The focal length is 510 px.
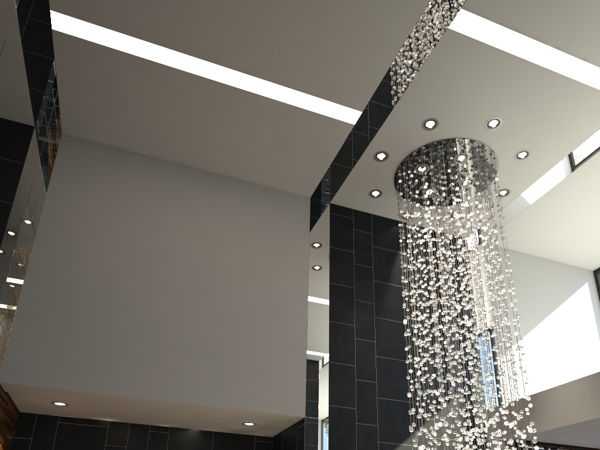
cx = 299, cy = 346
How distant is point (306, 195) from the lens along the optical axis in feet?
23.1

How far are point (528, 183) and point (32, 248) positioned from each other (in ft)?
20.2

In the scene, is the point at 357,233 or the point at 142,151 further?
the point at 357,233

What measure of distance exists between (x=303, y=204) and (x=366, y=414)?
302 centimetres

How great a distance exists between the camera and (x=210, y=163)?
21.4ft

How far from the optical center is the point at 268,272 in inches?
253

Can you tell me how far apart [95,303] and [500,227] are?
486 centimetres

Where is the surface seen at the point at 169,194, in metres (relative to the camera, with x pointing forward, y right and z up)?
(6.32, -1.64, 1.90)

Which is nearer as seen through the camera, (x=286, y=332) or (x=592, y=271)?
(x=286, y=332)

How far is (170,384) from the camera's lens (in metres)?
5.51

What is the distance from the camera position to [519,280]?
7991 mm

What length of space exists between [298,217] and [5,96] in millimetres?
3638

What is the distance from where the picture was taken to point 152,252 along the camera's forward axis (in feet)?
19.6

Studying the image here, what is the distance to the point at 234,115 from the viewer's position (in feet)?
18.9

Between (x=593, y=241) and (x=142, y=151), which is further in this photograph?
(x=593, y=241)

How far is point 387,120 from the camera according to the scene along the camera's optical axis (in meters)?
5.78

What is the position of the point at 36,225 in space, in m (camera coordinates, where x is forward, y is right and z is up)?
(5.59, -2.92, 1.33)

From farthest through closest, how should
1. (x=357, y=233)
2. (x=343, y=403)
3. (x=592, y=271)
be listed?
1. (x=592, y=271)
2. (x=357, y=233)
3. (x=343, y=403)

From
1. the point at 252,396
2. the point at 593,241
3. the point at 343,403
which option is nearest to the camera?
the point at 252,396

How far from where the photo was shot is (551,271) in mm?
8333

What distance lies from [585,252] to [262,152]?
5503 mm

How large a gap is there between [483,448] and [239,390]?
3347mm

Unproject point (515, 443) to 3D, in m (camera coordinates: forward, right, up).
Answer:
(6.78, 2.89, -1.30)
